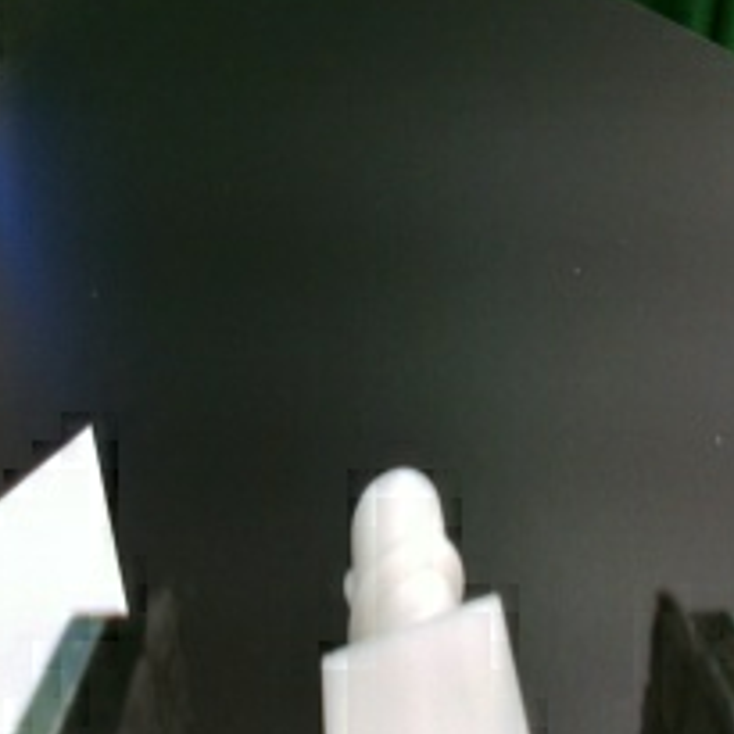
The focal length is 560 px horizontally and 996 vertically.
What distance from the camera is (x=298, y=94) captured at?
26.8 cm

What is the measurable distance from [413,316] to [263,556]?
65 millimetres

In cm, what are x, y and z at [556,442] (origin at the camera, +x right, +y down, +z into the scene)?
(5.1, 1.1, 15.0)

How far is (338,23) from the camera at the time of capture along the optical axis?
30.0cm

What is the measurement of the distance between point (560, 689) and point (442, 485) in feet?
0.137

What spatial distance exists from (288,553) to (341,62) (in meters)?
0.172

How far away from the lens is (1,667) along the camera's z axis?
0.478 ft

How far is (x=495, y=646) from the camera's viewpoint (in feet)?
0.297

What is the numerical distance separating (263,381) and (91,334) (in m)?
0.071

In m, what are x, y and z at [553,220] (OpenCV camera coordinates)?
(0.064, -0.028, 0.193)

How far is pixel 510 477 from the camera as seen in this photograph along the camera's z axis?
147 millimetres

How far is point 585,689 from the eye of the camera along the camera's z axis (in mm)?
119

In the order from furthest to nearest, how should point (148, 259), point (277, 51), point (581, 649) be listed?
point (277, 51) → point (148, 259) → point (581, 649)

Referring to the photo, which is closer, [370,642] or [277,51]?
[370,642]

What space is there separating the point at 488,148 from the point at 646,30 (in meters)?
0.084

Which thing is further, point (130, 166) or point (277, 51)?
point (277, 51)

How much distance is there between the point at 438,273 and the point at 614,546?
79 millimetres

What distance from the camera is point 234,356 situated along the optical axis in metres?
0.187

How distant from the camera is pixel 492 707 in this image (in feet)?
0.283

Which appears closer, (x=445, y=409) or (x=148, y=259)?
(x=445, y=409)

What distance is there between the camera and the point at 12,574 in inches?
6.26

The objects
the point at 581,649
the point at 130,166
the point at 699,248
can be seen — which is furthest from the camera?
the point at 130,166

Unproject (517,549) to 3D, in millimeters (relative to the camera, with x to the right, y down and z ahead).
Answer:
(36, 25, 137)
